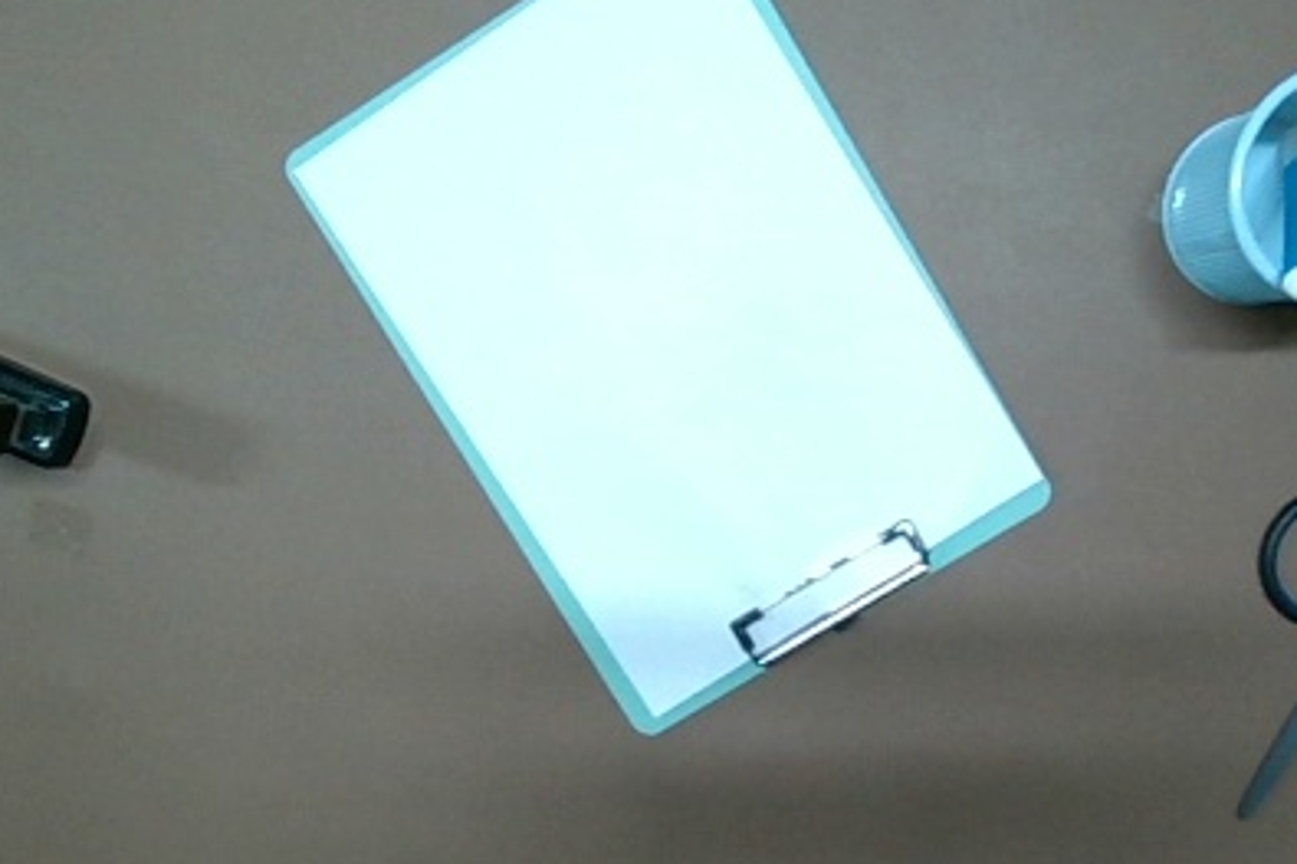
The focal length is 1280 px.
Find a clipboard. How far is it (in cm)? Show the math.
Position in the image: (615, 228)
Opposite edges: (491, 24), (852, 611)
Size in pixels = sqrt((852 - 491)**2 + (611 - 24)**2) = 689 px
Real size ~ 30.4 cm
Depth = focal length * real size / size in pixels = 1280 * 30.4 / 689 = 56.5 cm
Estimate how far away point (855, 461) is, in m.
0.574
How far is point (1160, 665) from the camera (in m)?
0.584
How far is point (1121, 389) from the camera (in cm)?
56.8
